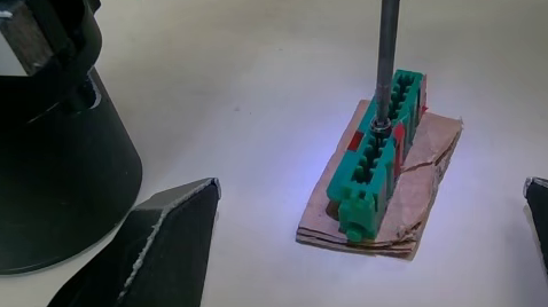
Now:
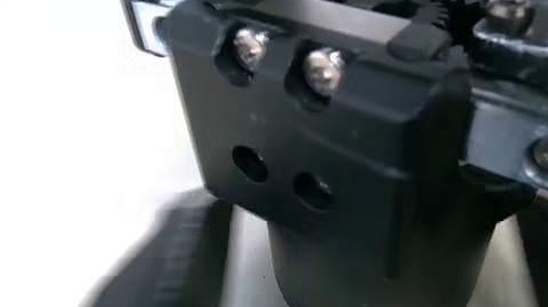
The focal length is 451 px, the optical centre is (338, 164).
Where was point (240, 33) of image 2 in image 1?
out of view
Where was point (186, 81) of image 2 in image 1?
out of view
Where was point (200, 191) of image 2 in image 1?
out of view
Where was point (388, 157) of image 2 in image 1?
out of view
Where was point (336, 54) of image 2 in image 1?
out of view
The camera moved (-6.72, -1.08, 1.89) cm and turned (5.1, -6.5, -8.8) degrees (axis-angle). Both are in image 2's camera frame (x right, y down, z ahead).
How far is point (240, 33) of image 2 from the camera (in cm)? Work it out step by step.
In image 1: out of view, so can't triangulate
Estimated depth ~ 5.6 cm
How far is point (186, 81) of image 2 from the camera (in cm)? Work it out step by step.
In image 1: out of view, so can't triangulate
Estimated depth ~ 6.1 cm
